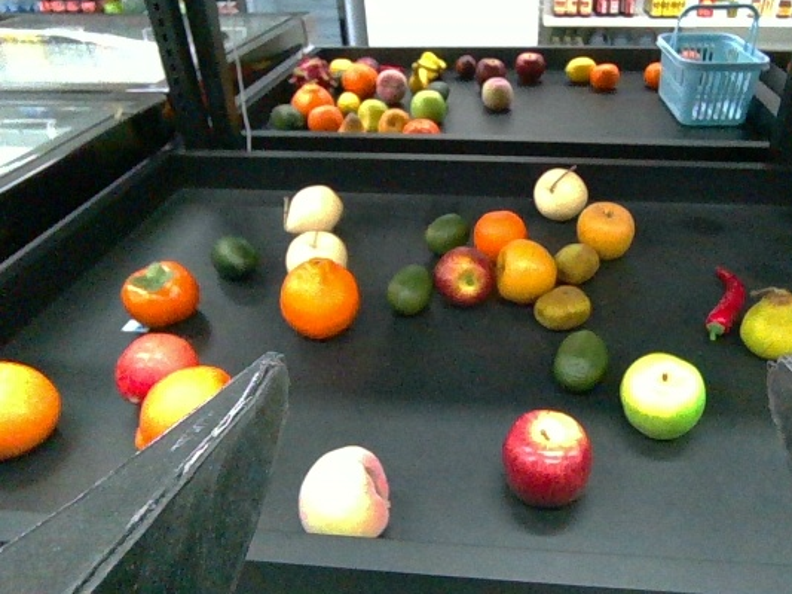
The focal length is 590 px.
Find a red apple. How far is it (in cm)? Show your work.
Pixel: (546, 456)
Endpoints: (547, 410), (547, 507)
Apparent size = 507 - 410 = 97 px
True size ≈ 8.2 cm
Depth = focal length × true size / apparent size = 590 × 8.2 / 97 = 49.9 cm
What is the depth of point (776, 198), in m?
1.036
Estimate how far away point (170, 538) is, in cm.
6.9
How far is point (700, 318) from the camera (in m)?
0.771
